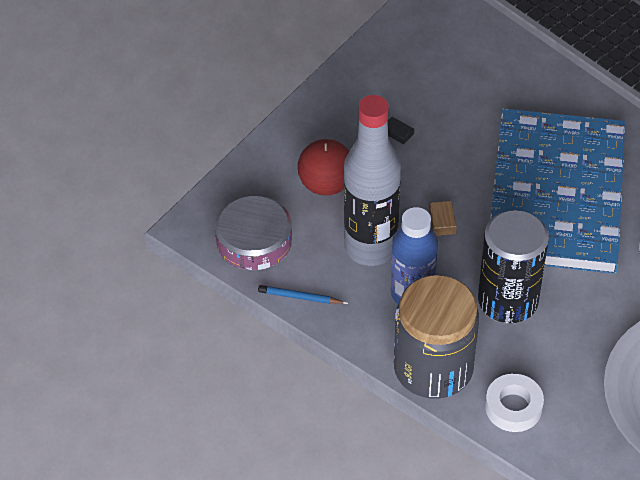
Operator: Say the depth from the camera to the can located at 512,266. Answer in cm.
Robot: Approx. 171 cm.
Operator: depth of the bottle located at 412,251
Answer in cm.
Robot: Approx. 173 cm.
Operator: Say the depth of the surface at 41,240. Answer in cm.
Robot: Approx. 275 cm.
